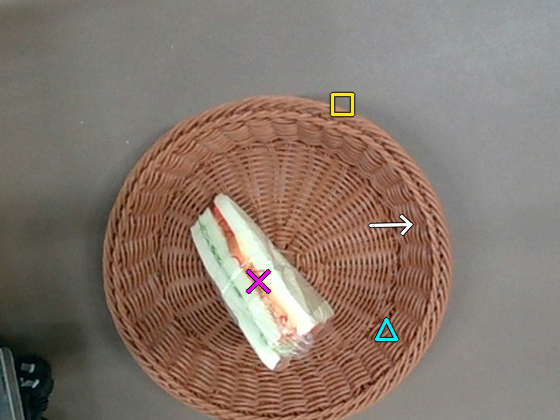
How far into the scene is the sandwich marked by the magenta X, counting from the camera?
The sandwich marked by the magenta X sits about 17 inches away.
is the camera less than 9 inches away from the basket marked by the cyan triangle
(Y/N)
N.
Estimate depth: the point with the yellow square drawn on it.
I'd estimate 20 inches.
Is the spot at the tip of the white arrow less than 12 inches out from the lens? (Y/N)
N.
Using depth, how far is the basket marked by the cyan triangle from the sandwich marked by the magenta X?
Close to 6 inches.
